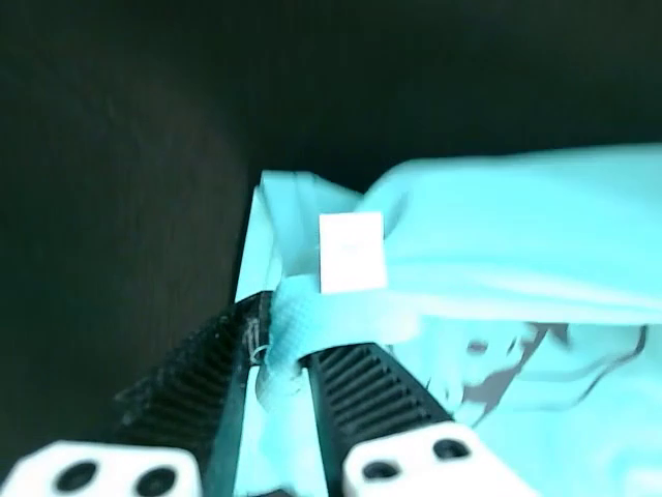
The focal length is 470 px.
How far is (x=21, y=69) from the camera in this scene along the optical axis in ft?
0.654

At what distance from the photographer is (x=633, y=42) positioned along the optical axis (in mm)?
174

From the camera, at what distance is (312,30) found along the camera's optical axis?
184 mm

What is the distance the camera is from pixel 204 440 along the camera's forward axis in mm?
80

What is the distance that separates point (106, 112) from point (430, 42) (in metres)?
0.137

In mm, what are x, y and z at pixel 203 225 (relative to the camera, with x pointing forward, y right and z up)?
(208, -57, 10)

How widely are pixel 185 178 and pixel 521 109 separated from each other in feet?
0.465

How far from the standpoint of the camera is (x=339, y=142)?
0.194m

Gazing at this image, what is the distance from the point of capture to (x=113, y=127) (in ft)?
0.661

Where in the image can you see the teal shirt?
(517, 238)

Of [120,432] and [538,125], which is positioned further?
[538,125]

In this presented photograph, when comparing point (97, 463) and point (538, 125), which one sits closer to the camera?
point (97, 463)

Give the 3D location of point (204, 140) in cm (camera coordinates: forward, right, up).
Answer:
(19.9, -5.4, 4.6)

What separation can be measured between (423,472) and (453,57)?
0.517 ft

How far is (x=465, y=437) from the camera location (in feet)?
0.256

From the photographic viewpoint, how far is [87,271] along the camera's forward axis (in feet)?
0.718

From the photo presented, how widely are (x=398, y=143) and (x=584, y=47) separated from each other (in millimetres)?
77
